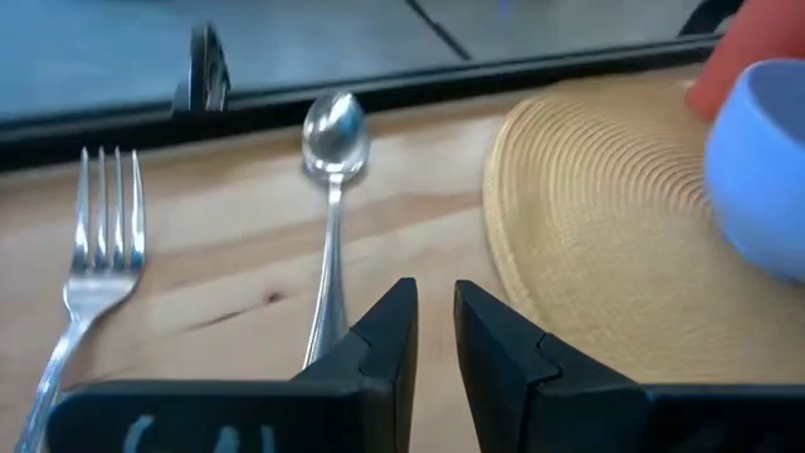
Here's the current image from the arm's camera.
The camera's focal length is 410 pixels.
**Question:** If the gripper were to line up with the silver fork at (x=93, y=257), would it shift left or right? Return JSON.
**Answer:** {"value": "left"}

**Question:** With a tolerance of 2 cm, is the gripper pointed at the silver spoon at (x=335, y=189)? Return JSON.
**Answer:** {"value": false}

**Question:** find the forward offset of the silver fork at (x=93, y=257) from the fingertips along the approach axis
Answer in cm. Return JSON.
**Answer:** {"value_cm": 7.5}

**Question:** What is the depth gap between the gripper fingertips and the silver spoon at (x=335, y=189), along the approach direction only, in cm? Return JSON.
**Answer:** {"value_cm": 14.0}

